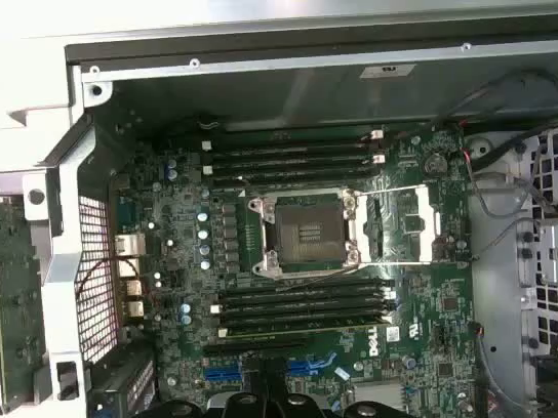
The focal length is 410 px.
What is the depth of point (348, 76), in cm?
24.4
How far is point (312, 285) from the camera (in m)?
0.35
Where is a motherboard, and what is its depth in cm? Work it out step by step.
Pixel: (311, 246)
Edge pixels: (122, 289), (471, 276)
Span in pixels = √((471 − 122)² + (289 − 276)²) = 349 px
True span ≈ 30.5 cm
Distance = focal length × true span ÷ span in pixels = 410 × 30.5 ÷ 349 = 35.8 cm
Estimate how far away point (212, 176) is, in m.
0.34
